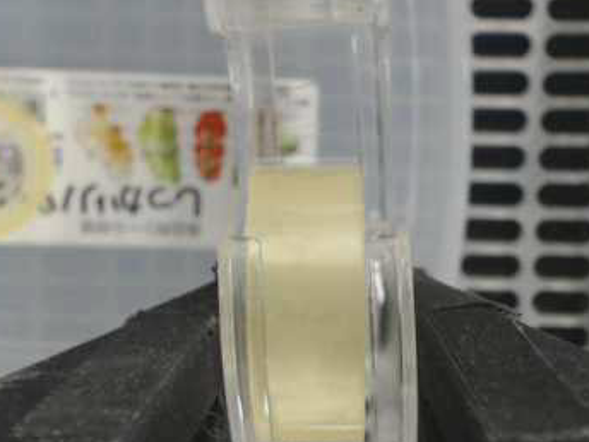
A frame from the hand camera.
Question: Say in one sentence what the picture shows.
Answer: The picture shows a close-up of a gripper with a clear dispenser of yellowish tape between its fingers, above a light surface with a printed label and a slotted panel.

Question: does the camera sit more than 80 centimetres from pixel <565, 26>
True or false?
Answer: False.

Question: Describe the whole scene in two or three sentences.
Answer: A roll of pale yellowish tape in a clear plastic dispenser sits between two black gripper fingers. Behind it, on a light bluish-grey surface, is a white card or label with small colourful pictures and dark handwriting, partly overlapped by a round yellowish item at the left edge. On the right is a pale panel with rows of dark, rounded slots.

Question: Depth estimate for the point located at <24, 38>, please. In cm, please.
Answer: 33.1 centimetres.

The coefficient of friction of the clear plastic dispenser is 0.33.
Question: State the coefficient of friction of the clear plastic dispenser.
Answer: The clear plastic dispenser's coefficient of friction is 0.33.

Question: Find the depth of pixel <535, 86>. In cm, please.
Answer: 41.6 centimetres.

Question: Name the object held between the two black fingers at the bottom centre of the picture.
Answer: A tape roll in a clear dispenser

